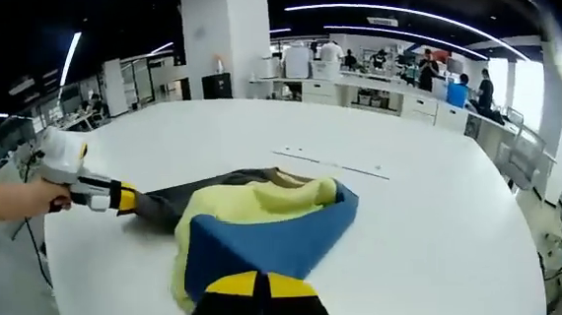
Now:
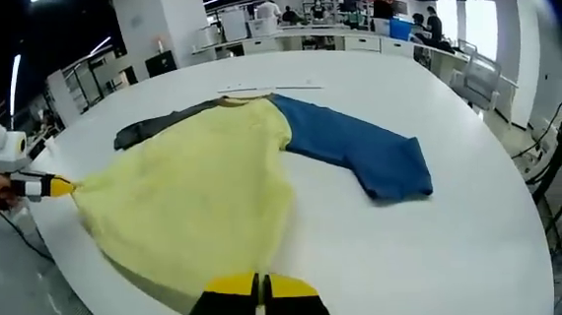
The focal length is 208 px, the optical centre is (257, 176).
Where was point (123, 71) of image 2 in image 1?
[179, 80]
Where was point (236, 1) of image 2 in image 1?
[300, 35]
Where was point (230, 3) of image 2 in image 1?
[294, 36]
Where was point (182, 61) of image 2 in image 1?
[239, 87]
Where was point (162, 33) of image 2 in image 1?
[223, 53]
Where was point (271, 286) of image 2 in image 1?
on the gripper
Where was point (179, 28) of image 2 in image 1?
[242, 51]
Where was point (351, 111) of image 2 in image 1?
[418, 225]
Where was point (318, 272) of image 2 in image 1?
out of view
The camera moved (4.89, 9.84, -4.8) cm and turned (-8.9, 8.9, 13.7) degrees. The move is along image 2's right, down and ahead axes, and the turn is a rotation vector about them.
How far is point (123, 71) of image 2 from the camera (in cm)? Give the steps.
Match in image 1: (179, 80)
Lens distortion: too large to triangulate
Depth ≈ 260.5 cm
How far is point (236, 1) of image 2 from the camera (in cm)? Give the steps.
Match in image 1: (300, 35)
Lens distortion: too large to triangulate
Depth ≈ 474.2 cm
